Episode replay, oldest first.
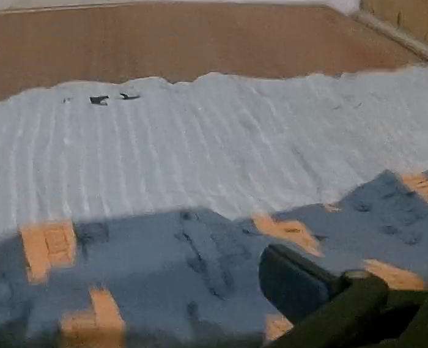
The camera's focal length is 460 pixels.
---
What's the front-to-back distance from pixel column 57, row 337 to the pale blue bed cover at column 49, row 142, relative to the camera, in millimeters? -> 218
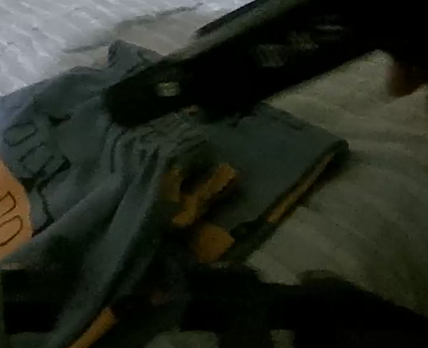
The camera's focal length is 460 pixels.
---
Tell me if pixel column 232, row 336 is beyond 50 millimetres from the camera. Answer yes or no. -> yes
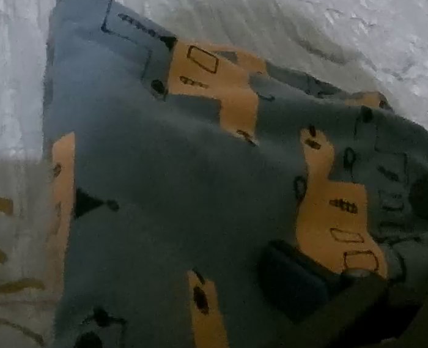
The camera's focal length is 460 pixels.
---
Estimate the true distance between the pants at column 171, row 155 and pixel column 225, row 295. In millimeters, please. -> 50
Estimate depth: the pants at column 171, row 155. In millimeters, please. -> 152
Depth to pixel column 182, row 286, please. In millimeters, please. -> 133
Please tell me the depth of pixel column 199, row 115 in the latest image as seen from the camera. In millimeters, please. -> 182
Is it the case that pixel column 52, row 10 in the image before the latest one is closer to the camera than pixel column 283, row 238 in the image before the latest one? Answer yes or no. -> no
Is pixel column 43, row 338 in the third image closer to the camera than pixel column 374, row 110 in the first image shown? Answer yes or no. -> yes
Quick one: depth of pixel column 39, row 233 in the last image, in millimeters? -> 145
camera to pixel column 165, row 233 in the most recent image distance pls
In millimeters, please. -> 139
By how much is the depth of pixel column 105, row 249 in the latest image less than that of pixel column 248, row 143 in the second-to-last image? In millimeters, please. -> 74
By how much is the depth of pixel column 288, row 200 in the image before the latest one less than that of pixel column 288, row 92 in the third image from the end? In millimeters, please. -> 438
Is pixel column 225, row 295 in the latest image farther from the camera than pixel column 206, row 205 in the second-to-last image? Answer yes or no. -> no
